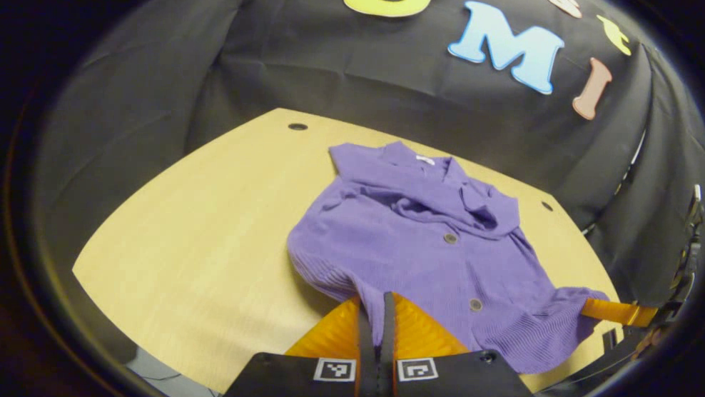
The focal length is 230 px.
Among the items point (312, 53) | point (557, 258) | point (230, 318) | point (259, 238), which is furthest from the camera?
point (312, 53)

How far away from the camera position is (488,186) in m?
0.578

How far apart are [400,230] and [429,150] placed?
0.509 meters

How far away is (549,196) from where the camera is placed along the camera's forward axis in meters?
0.731

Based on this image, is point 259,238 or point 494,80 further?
point 494,80

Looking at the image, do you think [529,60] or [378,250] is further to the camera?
[529,60]

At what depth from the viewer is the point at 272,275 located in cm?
25.5

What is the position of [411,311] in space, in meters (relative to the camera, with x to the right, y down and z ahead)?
(0.033, 0.077, 0.117)

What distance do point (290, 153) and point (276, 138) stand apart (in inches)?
4.04

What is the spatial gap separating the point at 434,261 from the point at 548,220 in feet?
1.799

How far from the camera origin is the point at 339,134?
0.685m

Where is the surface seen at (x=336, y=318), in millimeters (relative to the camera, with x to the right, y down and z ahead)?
(-11, 77, 113)

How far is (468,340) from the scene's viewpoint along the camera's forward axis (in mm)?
201

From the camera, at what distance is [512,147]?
677 mm

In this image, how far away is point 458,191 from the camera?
0.491 meters

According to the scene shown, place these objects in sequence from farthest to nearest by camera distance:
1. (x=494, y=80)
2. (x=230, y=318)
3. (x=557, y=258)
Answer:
(x=494, y=80) → (x=557, y=258) → (x=230, y=318)

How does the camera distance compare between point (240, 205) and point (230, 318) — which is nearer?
point (230, 318)

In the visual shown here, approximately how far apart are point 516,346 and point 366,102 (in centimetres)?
82.8

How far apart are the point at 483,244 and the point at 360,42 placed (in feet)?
2.504

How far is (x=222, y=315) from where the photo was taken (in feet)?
0.630

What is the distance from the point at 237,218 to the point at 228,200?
53mm

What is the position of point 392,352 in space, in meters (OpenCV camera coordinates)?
(0.016, 0.080, 0.080)

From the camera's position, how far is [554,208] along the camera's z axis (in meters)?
0.628
